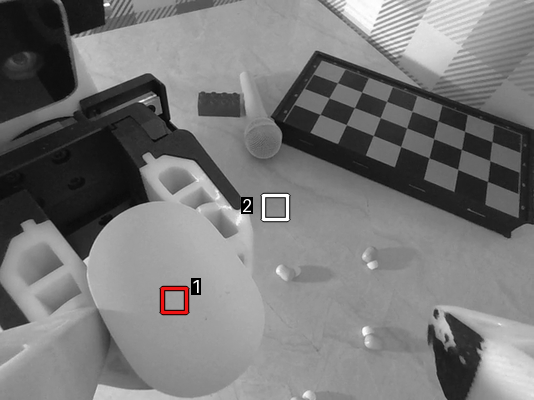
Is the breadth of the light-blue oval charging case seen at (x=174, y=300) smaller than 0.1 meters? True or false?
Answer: True
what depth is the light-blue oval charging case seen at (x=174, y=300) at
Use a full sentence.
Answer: The light-blue oval charging case seen at (x=174, y=300) appears at a camera distance of 0.090 meters.
